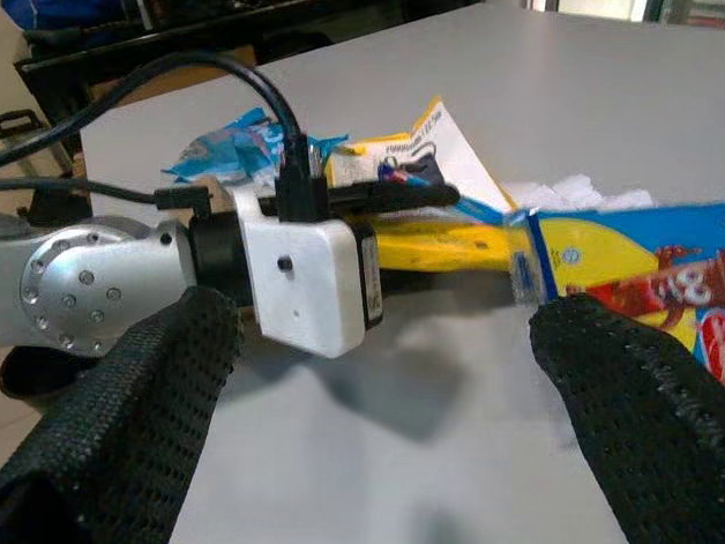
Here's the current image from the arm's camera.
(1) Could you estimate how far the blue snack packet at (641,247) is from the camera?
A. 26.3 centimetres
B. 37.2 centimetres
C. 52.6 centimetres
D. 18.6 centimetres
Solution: D
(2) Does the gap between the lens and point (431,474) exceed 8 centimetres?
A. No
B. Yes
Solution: B
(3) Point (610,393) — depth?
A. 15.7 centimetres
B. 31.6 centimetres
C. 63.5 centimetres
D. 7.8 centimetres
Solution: D
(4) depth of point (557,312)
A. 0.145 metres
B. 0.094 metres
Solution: B
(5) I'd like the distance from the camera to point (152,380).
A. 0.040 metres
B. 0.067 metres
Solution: B
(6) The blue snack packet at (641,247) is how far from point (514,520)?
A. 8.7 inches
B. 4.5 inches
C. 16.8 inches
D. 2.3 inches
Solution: B
